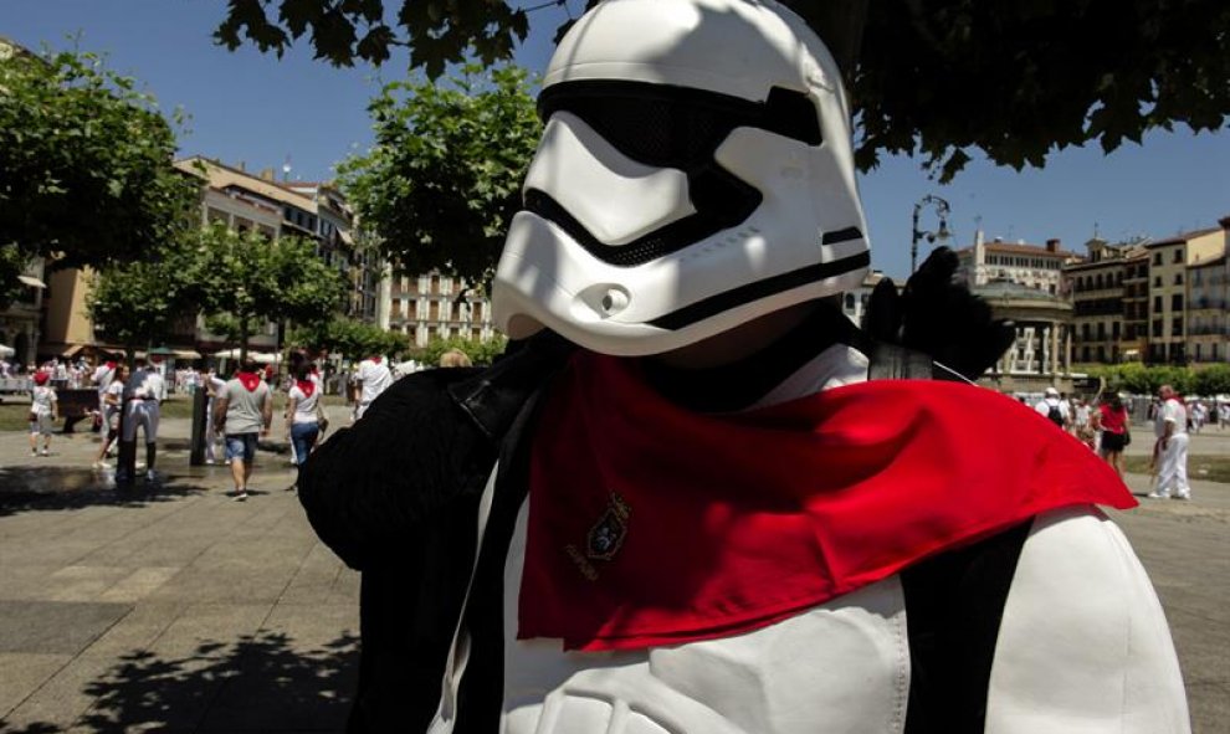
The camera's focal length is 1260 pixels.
- Tell me how far it is between the helmet mouth vent at <669, 239> and the helmet eye slit at <677, 118>. I need it in mm.
- 98 millimetres.
